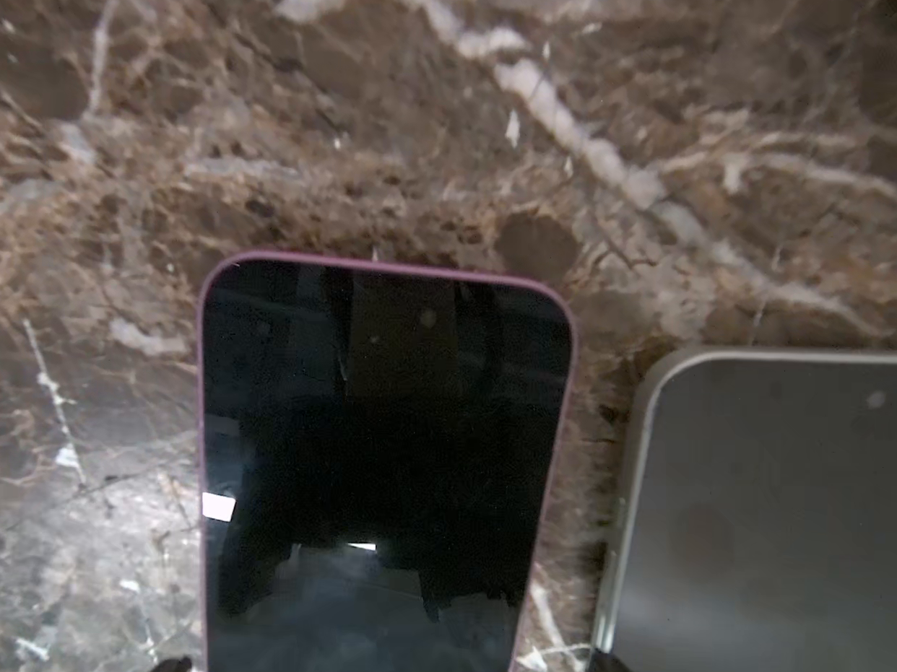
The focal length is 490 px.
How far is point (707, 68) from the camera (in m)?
0.087
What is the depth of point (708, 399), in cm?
9.3
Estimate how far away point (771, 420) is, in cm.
9.4
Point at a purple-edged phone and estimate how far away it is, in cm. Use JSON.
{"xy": [386, 379], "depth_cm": 9.3}
